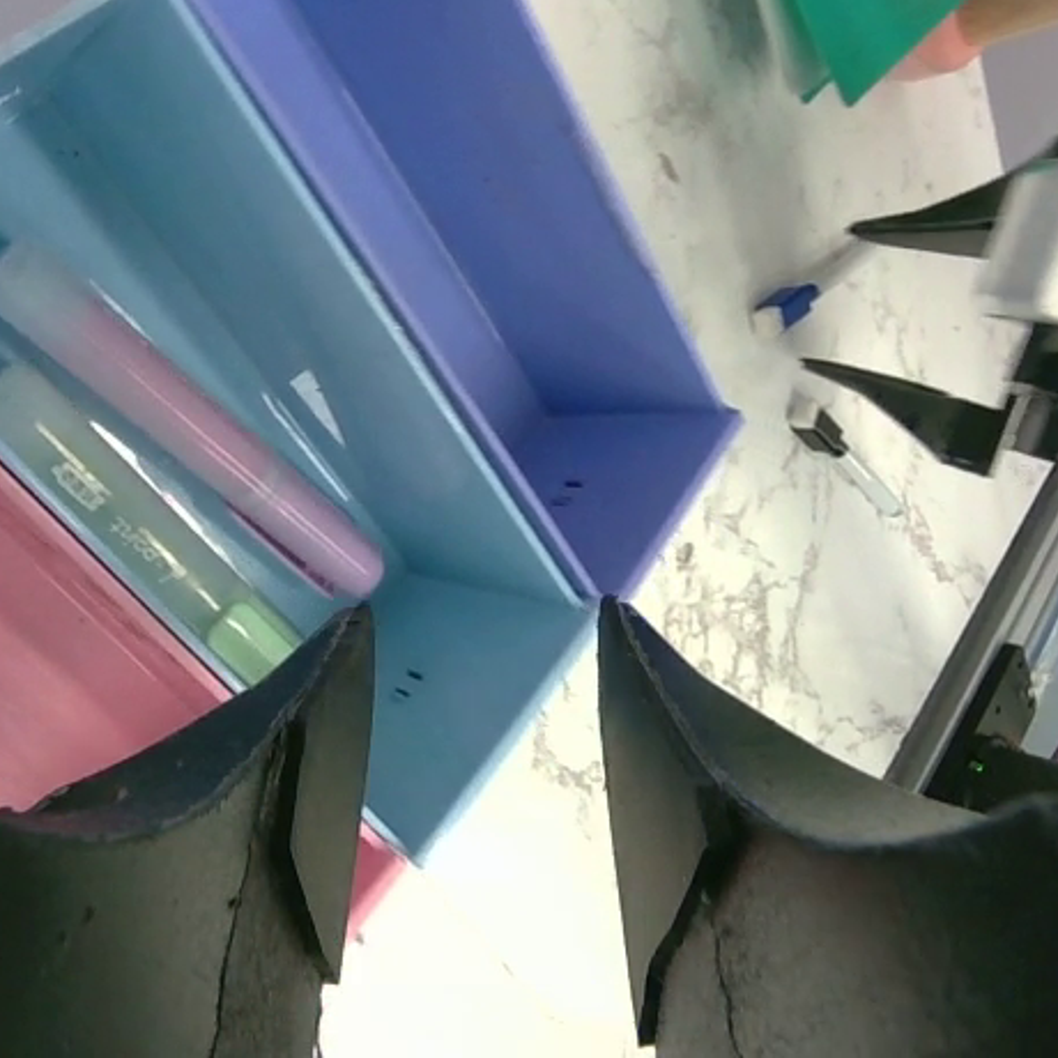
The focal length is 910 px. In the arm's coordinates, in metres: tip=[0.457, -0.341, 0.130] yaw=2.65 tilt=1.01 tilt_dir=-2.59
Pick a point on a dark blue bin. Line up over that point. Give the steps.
Dark blue bin: at (401, 74)
Where the gripper would land: (233, 563)
Gap right in the picture ≈ 0.041 m
Gap up in the picture ≈ 0.126 m
Picture right, in the arm's axes = (cos(yaw), sin(yaw)) = (cos(2.65), sin(2.65)) = (-0.882, 0.472)
Picture up, in the arm's axes = (-sin(yaw), cos(yaw)) = (-0.472, -0.882)
Move = gap right · picture right + gap up · picture up = 0.041 · (-0.882, 0.472) + 0.126 · (-0.472, -0.882) = (-0.096, -0.092) m
Target = tip + move = (0.457, -0.341) + (-0.096, -0.092) = (0.361, -0.433) m
Length of the move = √((-0.096)² + (-0.092)²) = 0.133 m
Lined up before the move (within 0.02 m)? 0.133 ≥ 0.02, so no
